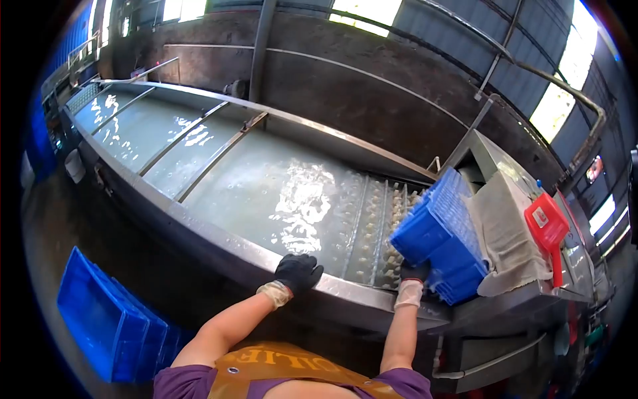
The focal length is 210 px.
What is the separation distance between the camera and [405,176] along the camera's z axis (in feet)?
3.33

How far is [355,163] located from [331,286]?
0.66 m

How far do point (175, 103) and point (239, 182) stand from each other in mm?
916

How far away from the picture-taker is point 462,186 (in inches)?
28.16

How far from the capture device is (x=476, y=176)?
2.836 ft

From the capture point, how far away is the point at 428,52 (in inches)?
75.49

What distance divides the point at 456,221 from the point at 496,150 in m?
0.56

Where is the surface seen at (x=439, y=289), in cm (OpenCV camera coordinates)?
(34.7, 30.0, 55.6)

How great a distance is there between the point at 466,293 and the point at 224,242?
769 mm

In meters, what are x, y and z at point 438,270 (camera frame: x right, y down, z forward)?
(0.324, 0.225, 0.542)

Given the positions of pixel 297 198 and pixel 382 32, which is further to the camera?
pixel 382 32

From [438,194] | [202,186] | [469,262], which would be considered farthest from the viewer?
[202,186]

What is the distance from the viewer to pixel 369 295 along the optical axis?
1.701ft

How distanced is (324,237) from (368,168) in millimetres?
461

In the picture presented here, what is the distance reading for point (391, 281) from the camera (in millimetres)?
675

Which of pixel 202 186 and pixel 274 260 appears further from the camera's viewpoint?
pixel 202 186

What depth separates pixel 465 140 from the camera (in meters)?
0.86

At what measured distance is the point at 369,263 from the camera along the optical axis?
709 mm

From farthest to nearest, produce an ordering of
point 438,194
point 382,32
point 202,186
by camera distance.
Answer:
point 382,32, point 202,186, point 438,194

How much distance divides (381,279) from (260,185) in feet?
1.98

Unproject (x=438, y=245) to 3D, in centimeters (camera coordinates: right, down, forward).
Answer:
(29.9, 13.5, 51.9)

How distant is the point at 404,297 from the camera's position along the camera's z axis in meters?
0.47

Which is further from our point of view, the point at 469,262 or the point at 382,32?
the point at 382,32
